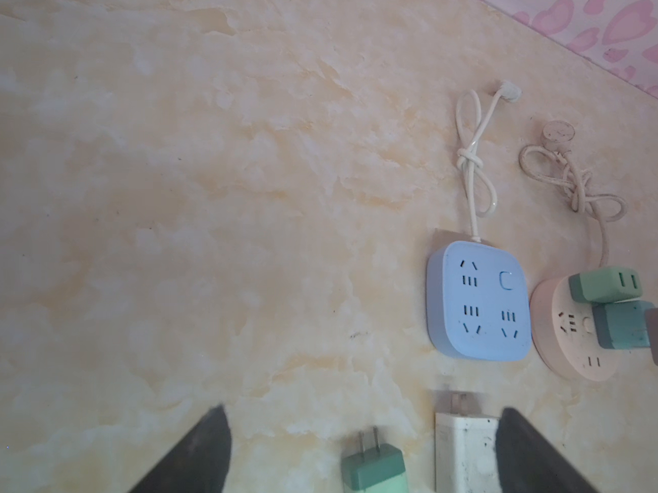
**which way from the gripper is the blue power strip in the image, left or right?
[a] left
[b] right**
b

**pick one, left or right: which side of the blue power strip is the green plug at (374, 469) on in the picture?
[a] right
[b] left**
b

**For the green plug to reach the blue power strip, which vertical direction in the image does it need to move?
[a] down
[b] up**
b

